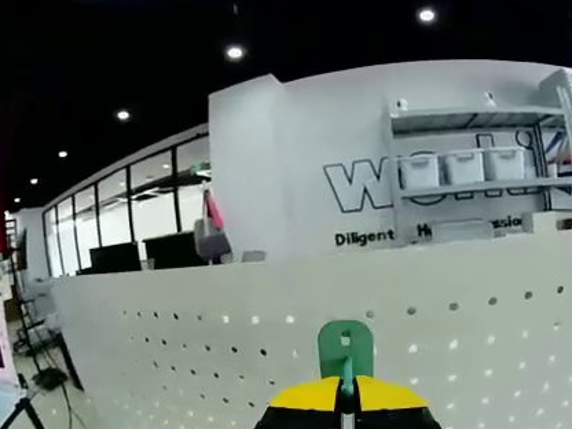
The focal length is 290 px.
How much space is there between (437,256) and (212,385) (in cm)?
20.3

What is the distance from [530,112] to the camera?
5.108ft

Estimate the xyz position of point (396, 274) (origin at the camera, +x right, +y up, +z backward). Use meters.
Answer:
(0.063, -0.034, -0.157)

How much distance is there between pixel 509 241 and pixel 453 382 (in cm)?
10.1

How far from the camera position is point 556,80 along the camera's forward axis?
149.3 cm

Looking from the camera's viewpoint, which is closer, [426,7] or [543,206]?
[426,7]

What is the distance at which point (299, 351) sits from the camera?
0.182 metres

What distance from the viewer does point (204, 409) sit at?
0.217m

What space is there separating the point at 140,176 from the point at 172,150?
2.464ft

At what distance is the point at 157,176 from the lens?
3.988 metres

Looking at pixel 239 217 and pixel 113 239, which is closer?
pixel 239 217

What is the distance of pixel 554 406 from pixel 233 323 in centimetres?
26.1

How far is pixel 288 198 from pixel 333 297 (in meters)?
2.497

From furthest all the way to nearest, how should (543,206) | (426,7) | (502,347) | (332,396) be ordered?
(543,206)
(426,7)
(502,347)
(332,396)

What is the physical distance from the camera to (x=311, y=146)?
265.0 centimetres

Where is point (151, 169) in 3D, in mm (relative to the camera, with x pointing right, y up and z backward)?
(-2040, 693, -4027)

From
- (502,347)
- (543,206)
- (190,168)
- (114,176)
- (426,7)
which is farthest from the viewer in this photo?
(114,176)

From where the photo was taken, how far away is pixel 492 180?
1645 mm

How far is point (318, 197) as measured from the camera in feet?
8.643

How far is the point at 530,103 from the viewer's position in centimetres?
194.4

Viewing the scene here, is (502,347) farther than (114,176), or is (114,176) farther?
(114,176)

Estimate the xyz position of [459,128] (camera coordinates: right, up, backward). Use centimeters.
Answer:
(145.3, 79.0, -211.4)

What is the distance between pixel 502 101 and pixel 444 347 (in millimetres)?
2955
